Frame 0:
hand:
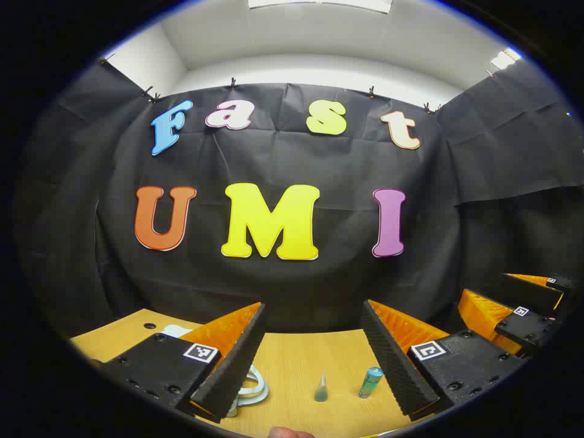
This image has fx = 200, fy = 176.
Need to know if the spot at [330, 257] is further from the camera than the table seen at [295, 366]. yes
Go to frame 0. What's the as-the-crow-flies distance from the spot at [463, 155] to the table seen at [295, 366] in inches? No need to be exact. 47
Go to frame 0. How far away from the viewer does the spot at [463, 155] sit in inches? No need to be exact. 24
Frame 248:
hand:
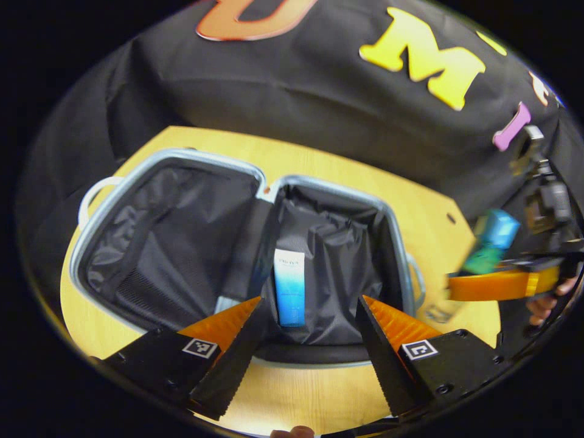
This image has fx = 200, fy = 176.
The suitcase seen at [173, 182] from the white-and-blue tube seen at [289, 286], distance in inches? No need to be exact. 11
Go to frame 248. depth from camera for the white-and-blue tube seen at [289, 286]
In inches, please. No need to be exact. 10
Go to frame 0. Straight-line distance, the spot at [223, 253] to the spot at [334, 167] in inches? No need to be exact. 22
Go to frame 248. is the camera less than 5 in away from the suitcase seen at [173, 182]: no
